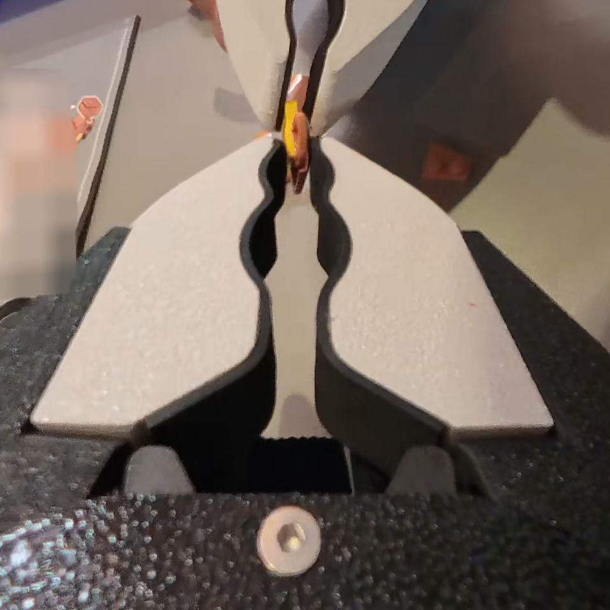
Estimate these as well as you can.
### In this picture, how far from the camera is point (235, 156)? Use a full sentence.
The depth of point (235, 156) is 11.2 centimeters.

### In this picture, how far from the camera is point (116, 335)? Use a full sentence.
The depth of point (116, 335) is 7.6 centimeters.

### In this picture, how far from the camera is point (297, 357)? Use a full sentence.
The depth of point (297, 357) is 18.7 centimeters.

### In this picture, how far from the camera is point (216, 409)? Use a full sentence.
The depth of point (216, 409) is 7.2 centimeters.

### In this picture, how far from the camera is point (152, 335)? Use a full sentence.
The depth of point (152, 335) is 7.6 centimeters.

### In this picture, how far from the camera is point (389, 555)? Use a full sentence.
The depth of point (389, 555) is 5.5 centimeters.

